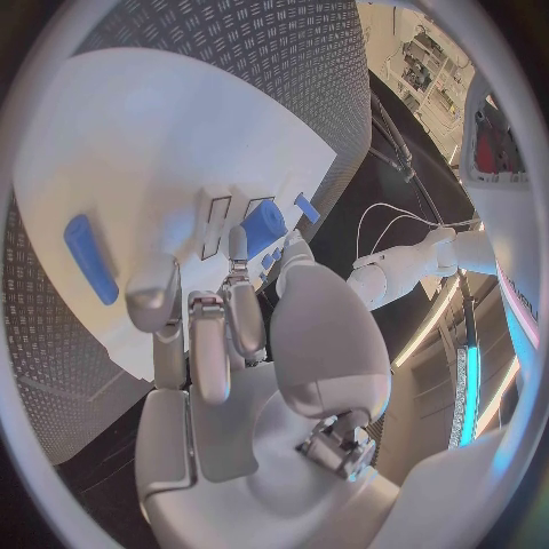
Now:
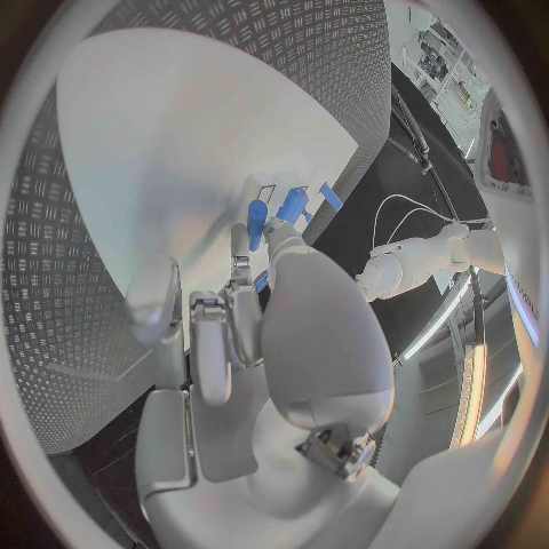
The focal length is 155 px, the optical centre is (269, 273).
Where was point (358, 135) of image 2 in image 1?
[339, 146]
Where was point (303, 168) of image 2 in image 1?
[273, 179]
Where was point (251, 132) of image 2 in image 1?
[199, 139]
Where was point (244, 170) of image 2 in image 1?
[196, 183]
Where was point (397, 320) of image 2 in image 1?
[384, 329]
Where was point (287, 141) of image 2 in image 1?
[248, 148]
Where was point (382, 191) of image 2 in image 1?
[364, 201]
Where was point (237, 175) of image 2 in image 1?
[188, 189]
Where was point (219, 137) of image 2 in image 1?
[159, 148]
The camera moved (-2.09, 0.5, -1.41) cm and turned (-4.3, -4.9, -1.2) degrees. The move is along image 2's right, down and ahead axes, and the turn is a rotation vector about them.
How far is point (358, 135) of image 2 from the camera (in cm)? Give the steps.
Same point in image 1: (339, 146)
Lens distortion: too large to triangulate
Estimated depth ≈ 20.7 cm
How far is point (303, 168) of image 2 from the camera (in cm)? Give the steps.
Same point in image 1: (273, 179)
Lens distortion: too large to triangulate
Estimated depth ≈ 16.0 cm
